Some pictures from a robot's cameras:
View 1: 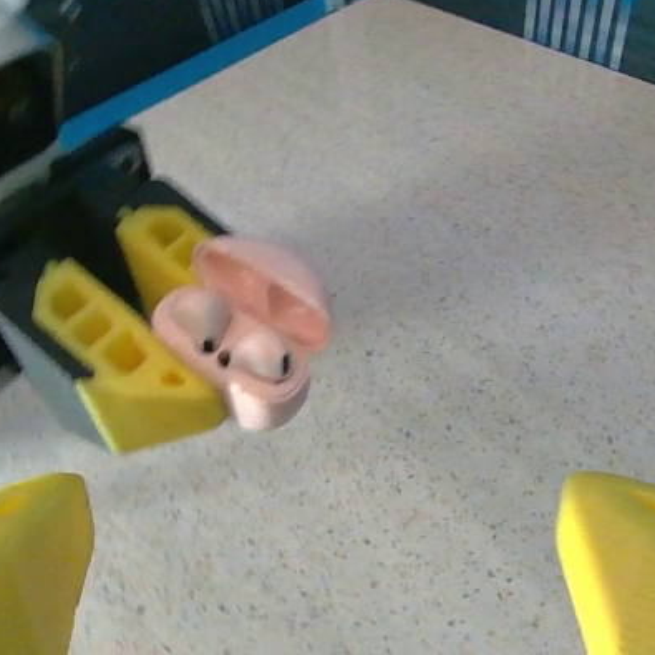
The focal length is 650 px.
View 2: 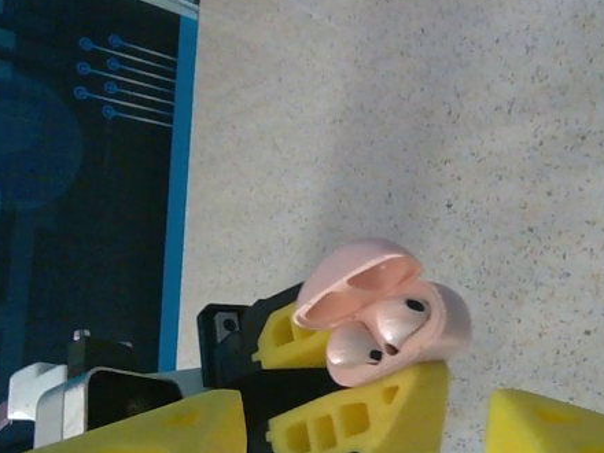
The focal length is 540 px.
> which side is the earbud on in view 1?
left
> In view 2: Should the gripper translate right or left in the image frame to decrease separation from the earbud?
right
